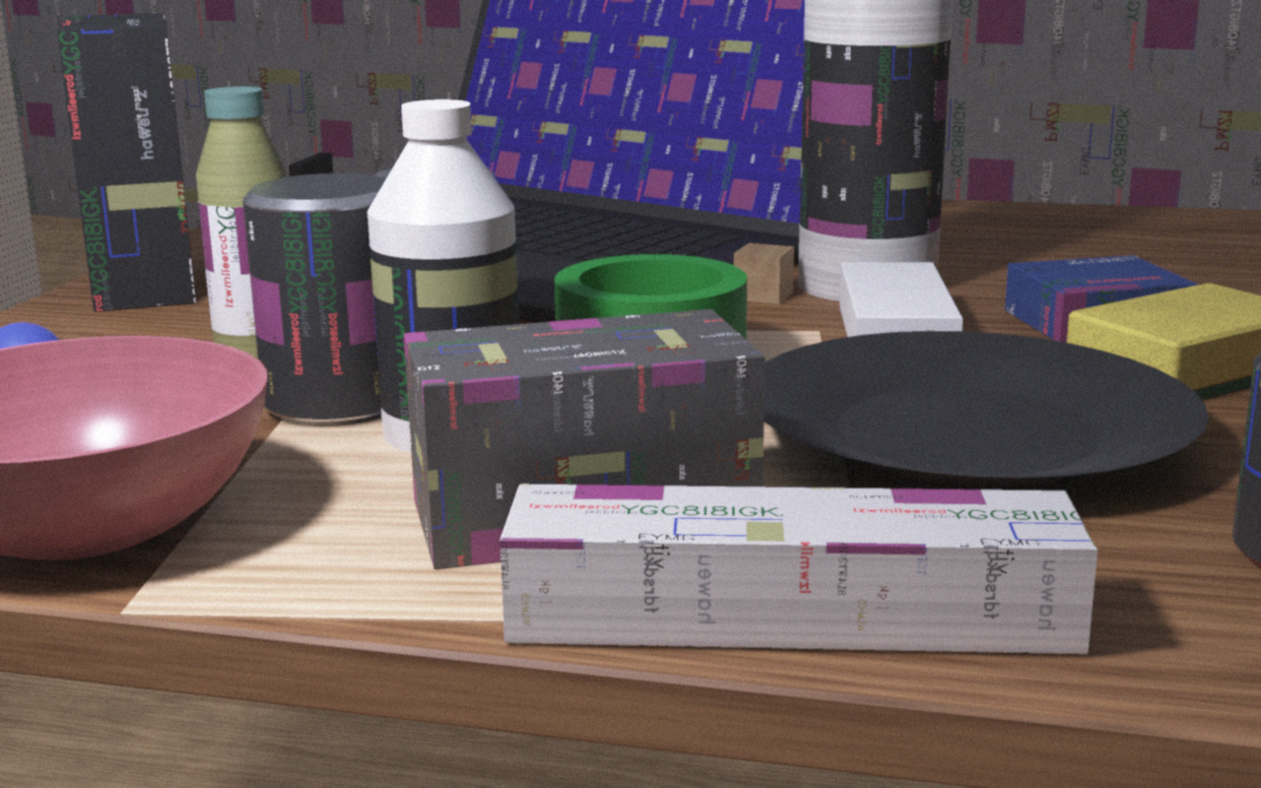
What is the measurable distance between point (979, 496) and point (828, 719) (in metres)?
0.101

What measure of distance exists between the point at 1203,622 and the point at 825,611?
137 mm

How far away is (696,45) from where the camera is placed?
1115mm

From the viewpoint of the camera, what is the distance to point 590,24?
117.3cm

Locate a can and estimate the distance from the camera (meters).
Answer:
[314, 296], 0.700 meters

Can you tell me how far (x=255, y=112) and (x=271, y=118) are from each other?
365.7 cm

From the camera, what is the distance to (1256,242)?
1.067 m

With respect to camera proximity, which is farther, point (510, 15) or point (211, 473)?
point (510, 15)

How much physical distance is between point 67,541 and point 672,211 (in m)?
0.628

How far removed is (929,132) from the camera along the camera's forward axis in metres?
0.904

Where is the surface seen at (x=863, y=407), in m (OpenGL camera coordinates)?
(0.112, -0.006, -0.729)

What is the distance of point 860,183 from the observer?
90.5cm

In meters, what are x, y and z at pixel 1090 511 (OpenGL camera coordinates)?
(0.188, -0.048, -0.618)

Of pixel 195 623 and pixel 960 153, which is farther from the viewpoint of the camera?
pixel 960 153

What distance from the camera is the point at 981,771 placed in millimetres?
478

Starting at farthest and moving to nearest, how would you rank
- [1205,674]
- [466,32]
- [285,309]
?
[466,32], [285,309], [1205,674]

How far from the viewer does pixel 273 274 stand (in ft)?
2.302

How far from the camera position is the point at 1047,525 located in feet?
1.661
